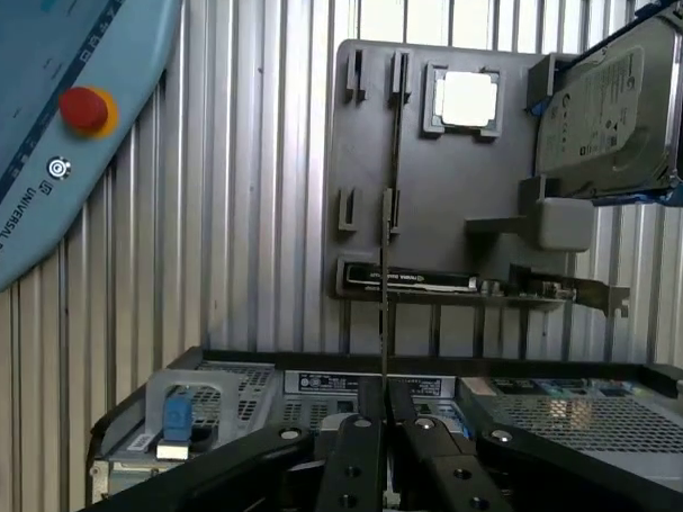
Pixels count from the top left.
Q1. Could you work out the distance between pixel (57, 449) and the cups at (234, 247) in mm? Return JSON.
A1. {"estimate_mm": null}

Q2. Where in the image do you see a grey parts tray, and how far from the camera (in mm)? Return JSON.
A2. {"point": [437, 188], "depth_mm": 373}

